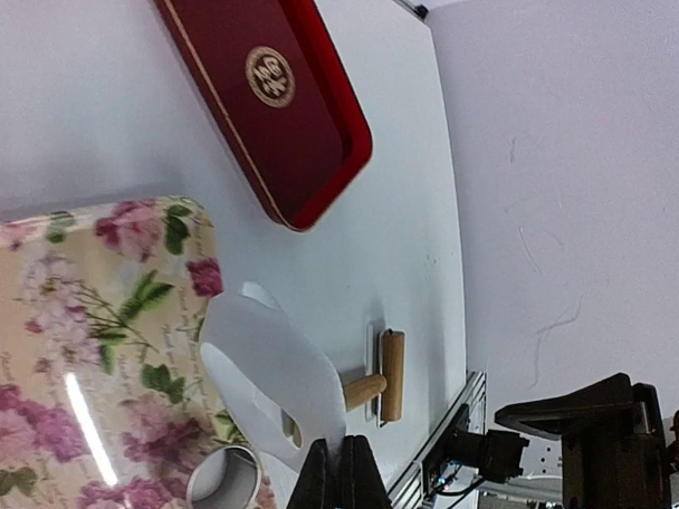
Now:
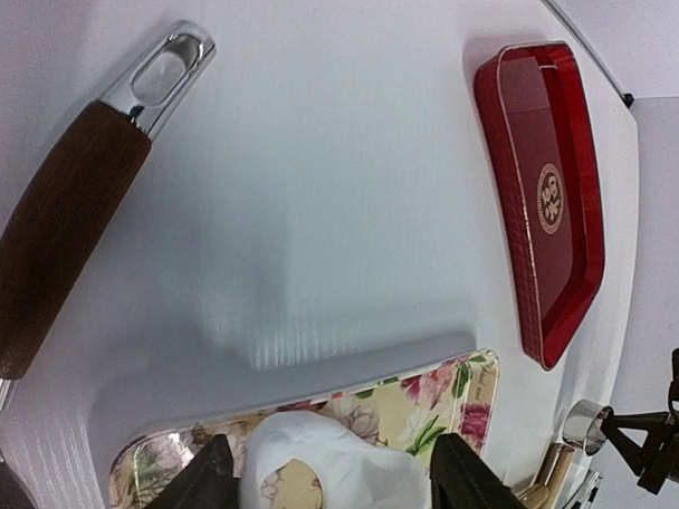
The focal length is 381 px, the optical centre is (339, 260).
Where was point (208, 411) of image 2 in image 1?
out of view
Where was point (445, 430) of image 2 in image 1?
[172, 288]
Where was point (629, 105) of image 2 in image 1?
[423, 17]
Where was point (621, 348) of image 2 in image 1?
[459, 241]
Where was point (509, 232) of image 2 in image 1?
[207, 101]
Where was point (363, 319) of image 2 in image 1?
[44, 175]
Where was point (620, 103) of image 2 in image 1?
[396, 7]
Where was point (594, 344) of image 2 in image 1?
[403, 228]
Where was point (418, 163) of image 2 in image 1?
[87, 54]
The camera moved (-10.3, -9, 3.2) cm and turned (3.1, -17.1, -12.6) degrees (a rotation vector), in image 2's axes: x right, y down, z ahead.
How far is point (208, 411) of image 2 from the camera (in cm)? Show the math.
Same point in image 1: out of view, so can't triangulate
Depth by eye ≈ 12.7 cm
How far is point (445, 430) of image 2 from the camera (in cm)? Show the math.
Same point in image 1: (172, 288)
Lens distortion: too large to triangulate
Depth by eye ≈ 21.2 cm
